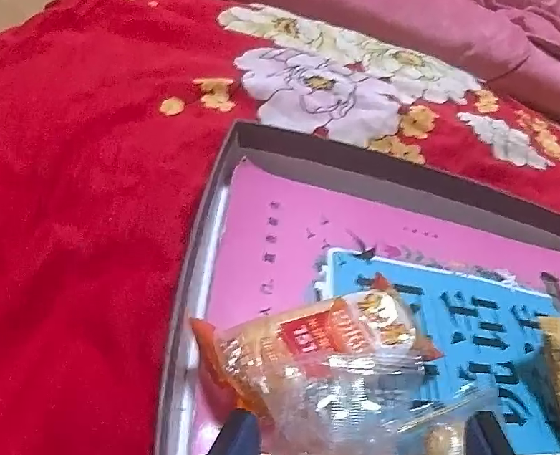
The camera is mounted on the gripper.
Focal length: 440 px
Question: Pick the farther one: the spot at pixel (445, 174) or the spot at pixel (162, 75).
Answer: The spot at pixel (162, 75)

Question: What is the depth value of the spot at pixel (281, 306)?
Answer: 7.9 in

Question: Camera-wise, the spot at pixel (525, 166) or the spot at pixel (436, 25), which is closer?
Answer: The spot at pixel (525, 166)

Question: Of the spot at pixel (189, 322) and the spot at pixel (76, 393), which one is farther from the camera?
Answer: The spot at pixel (189, 322)

